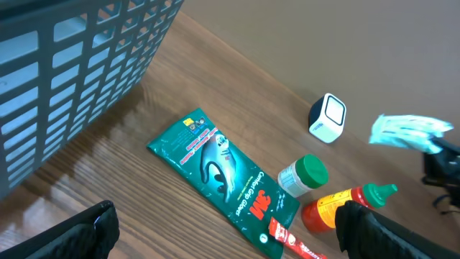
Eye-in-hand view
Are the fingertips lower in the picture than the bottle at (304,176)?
yes
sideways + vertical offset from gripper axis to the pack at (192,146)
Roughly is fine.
left by 0.07 metres; down by 0.14 metres
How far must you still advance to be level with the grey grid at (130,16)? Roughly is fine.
0.18 metres
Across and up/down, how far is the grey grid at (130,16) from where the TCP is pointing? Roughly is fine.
left by 0.10 metres; up by 0.07 metres
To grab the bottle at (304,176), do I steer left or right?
right
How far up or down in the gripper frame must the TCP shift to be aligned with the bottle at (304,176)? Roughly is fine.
down by 0.20 metres
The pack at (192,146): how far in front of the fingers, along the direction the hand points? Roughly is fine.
0.29 metres
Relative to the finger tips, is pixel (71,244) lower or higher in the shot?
lower
